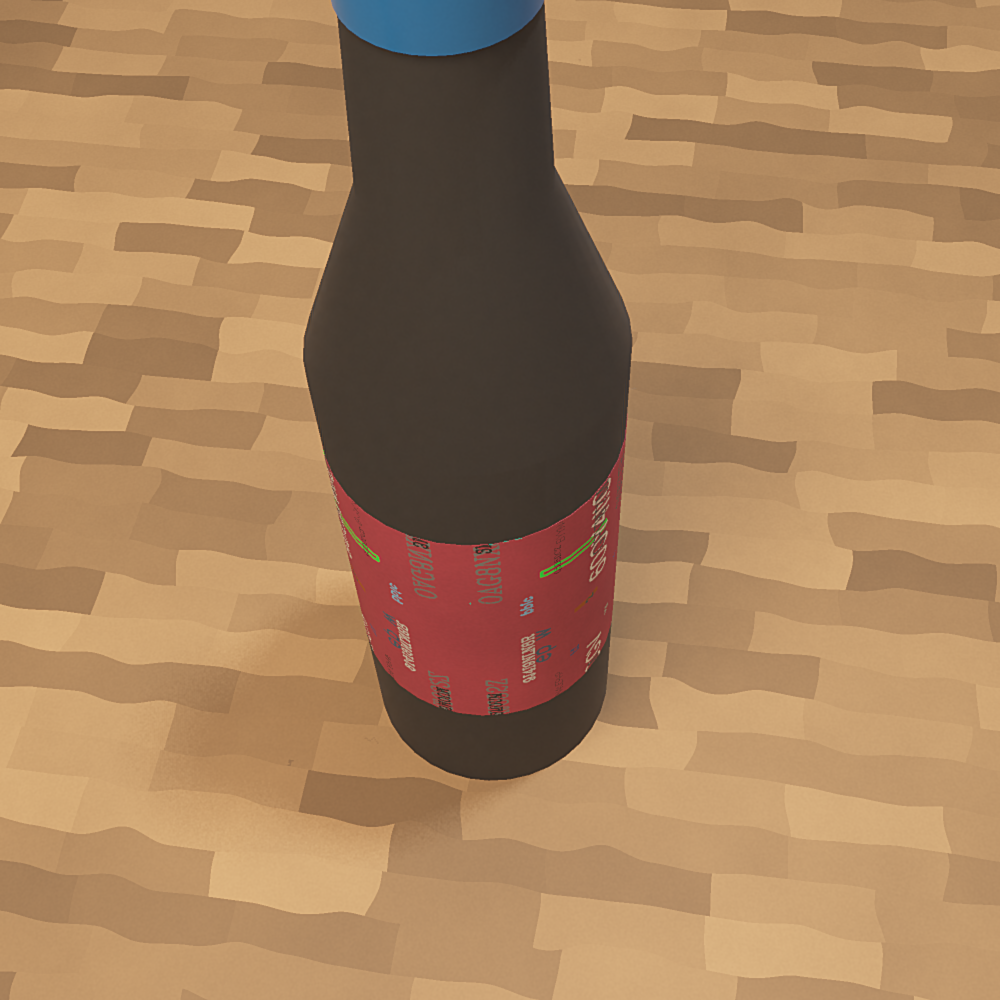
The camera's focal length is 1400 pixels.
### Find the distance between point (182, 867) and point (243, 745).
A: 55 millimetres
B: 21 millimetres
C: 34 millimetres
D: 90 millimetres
C

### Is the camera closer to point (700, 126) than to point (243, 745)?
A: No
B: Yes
A

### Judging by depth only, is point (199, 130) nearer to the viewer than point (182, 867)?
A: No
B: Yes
A

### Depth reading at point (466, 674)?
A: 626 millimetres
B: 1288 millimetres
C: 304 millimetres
C

